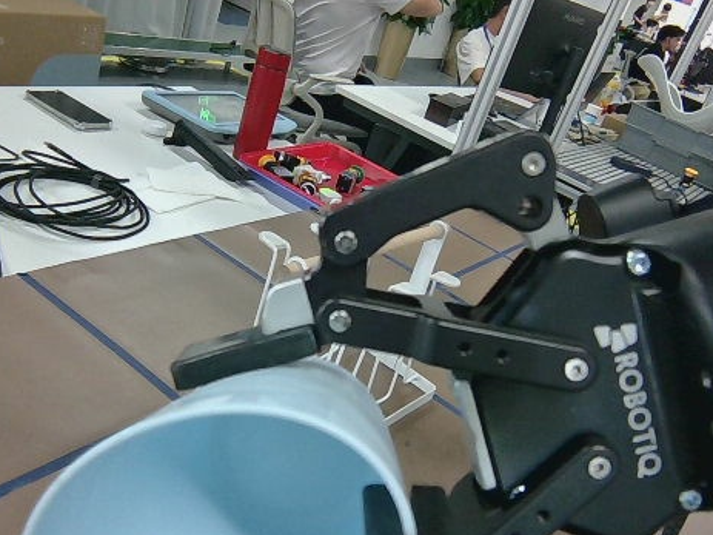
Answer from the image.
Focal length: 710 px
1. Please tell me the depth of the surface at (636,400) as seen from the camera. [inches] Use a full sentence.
In this image, the depth of the surface at (636,400) is roughly 6.8 inches.
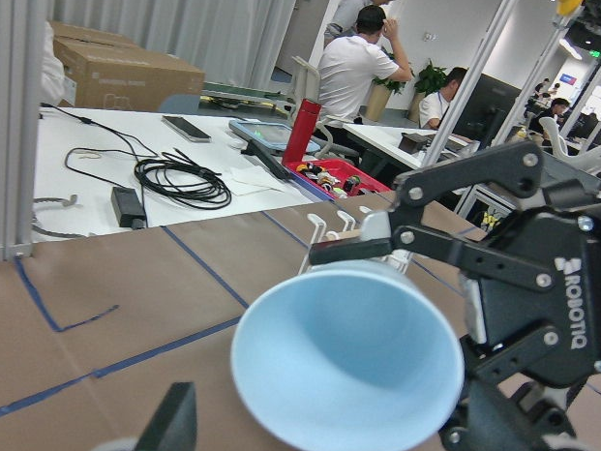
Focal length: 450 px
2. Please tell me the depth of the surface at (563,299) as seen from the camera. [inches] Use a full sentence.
In this image, the depth of the surface at (563,299) is roughly 7.8 inches.
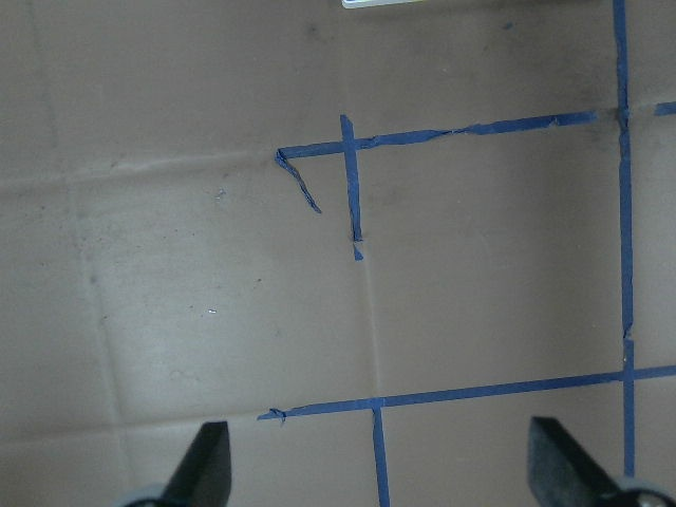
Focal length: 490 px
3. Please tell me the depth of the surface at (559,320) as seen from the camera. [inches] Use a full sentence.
In this image, the depth of the surface at (559,320) is roughly 17.9 inches.
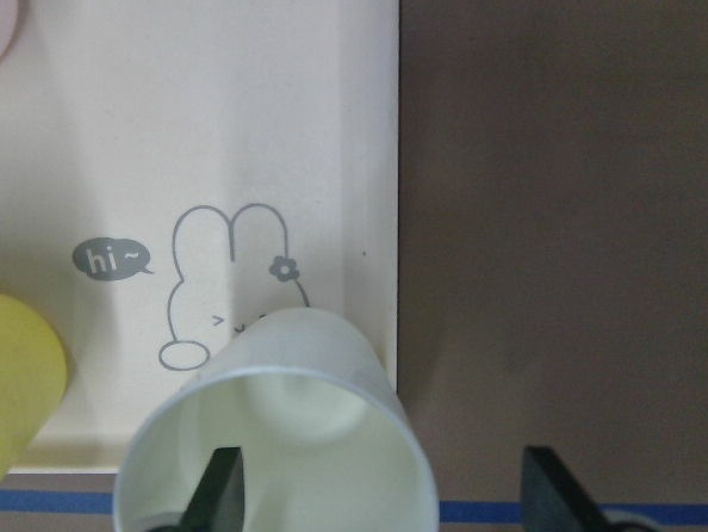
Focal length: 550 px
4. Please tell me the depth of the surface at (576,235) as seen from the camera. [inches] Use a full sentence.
In this image, the depth of the surface at (576,235) is roughly 7.8 inches.
